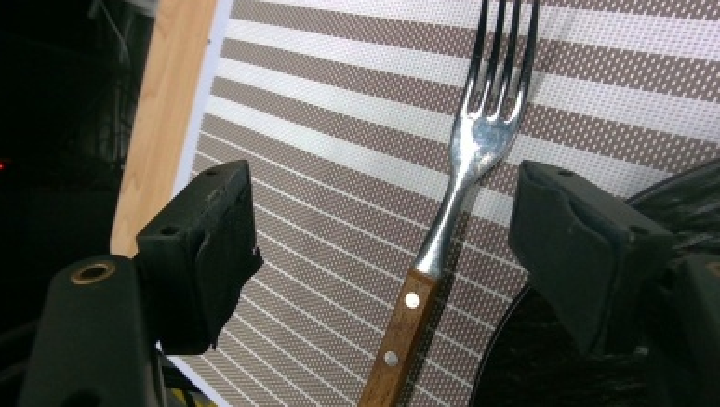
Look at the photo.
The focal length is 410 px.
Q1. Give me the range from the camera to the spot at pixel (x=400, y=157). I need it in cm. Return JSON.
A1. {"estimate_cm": 17.7}

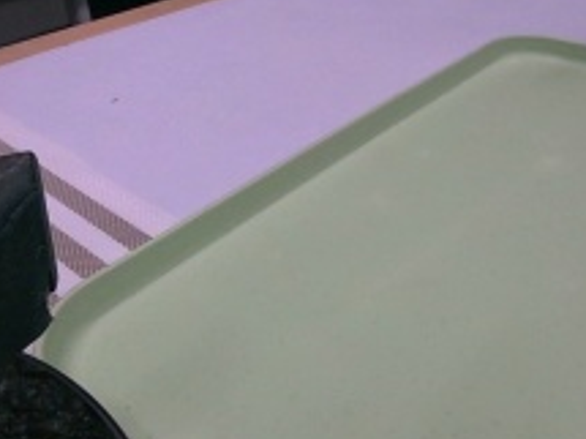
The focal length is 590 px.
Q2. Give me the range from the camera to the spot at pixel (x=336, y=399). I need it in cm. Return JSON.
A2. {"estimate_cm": 18.1}

